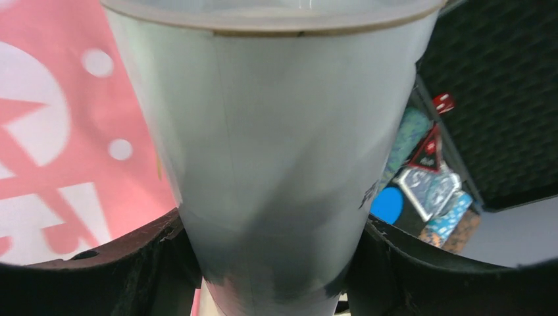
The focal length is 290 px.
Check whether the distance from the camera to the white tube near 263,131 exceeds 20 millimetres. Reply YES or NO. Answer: YES
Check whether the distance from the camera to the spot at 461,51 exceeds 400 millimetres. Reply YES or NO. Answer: NO
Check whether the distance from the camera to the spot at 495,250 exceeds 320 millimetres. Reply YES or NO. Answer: YES
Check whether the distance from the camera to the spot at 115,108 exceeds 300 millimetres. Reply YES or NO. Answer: NO
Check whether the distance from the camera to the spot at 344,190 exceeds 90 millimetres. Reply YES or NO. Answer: NO
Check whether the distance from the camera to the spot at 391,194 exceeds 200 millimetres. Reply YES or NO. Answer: YES
